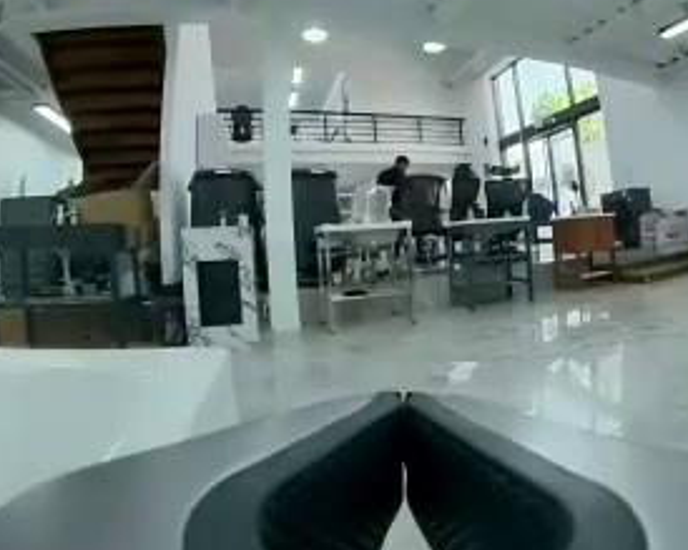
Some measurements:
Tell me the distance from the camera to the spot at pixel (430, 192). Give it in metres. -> 3.66 m
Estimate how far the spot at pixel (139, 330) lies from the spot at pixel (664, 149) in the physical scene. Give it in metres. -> 6.31 m
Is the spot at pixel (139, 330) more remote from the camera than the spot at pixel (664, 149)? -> No
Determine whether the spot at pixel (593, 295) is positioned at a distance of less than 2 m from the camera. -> No
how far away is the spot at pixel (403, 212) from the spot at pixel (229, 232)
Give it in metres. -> 1.80 m
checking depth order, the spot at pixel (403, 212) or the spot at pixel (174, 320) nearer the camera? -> The spot at pixel (174, 320)
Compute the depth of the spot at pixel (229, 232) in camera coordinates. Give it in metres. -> 2.47 m
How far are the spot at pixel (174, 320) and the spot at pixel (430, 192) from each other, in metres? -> 2.57 m
